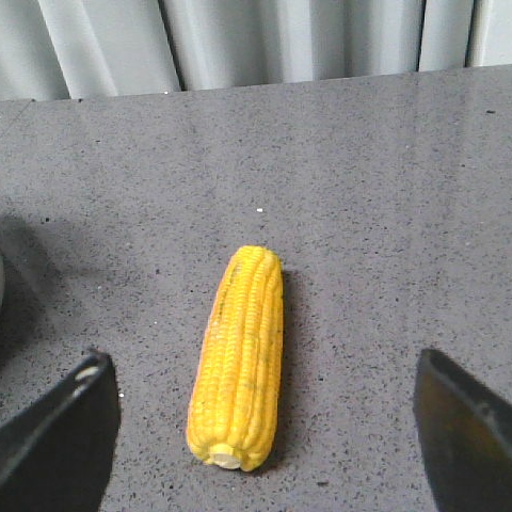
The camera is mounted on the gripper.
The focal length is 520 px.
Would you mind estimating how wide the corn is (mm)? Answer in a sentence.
The corn measures 49 millimeters across.
